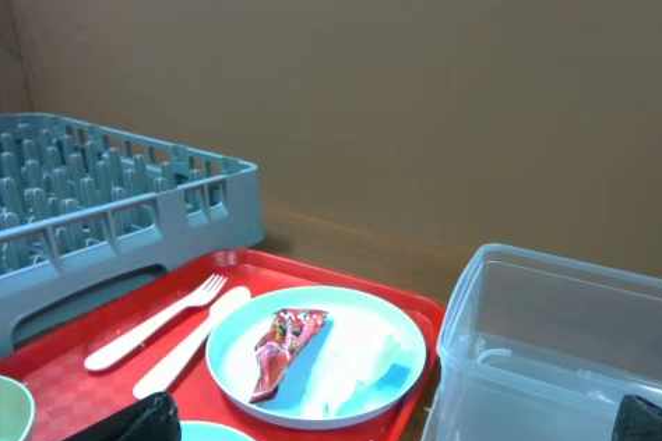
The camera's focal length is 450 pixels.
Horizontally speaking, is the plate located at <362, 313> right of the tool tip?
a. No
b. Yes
a
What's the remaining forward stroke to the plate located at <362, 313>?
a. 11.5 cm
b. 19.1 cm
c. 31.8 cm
c
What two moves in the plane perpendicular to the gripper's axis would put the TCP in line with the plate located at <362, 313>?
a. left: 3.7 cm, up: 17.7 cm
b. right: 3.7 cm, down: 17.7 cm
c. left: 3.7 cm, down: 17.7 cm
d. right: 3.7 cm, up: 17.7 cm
c
